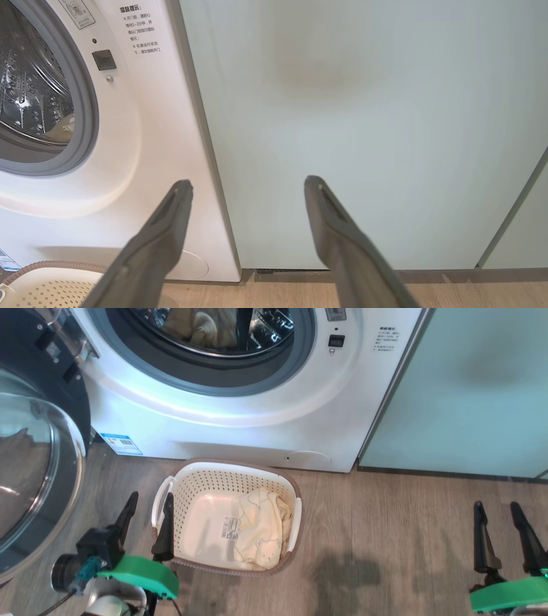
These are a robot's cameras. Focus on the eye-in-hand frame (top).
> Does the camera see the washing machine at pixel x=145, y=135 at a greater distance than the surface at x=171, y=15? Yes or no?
yes
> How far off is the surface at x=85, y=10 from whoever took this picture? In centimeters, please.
26.7 cm
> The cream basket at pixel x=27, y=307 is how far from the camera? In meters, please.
0.457 m
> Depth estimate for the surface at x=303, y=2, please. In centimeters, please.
25.6 cm
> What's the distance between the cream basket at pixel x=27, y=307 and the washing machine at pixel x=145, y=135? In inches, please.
17.4 in
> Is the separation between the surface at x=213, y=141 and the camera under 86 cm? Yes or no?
yes
